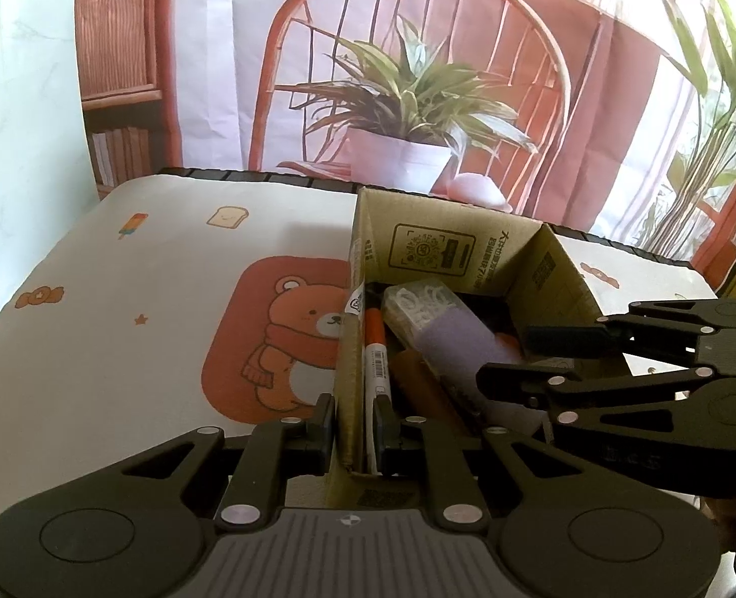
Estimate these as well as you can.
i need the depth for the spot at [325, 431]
Approx. 10.4 centimetres
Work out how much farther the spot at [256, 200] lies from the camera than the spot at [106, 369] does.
Approx. 20.6 centimetres
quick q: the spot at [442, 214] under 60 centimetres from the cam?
Yes
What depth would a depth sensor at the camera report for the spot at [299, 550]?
Approx. 4.8 centimetres
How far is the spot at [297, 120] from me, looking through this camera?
Approx. 46.0 centimetres
